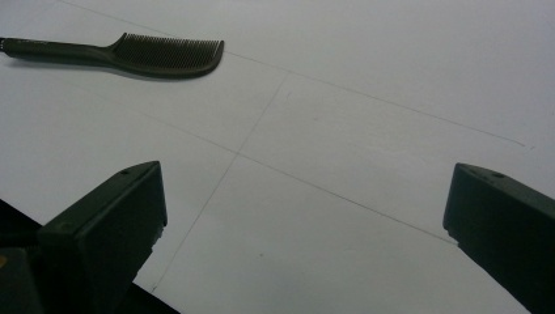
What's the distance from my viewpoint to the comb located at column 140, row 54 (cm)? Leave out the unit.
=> 26.9
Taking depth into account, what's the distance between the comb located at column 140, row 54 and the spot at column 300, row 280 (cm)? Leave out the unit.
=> 24.4
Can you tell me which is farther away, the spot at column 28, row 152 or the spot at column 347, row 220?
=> spot at column 28, row 152
